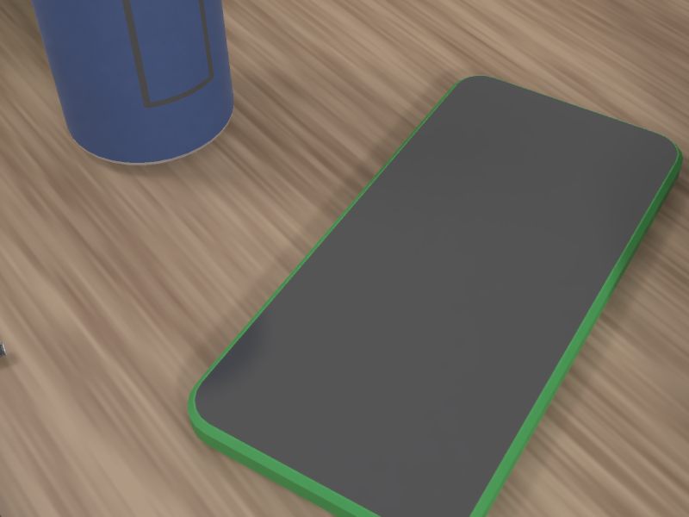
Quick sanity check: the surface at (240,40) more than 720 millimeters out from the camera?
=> no
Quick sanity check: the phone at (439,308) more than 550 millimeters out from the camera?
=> no
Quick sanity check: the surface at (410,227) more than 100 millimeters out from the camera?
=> yes
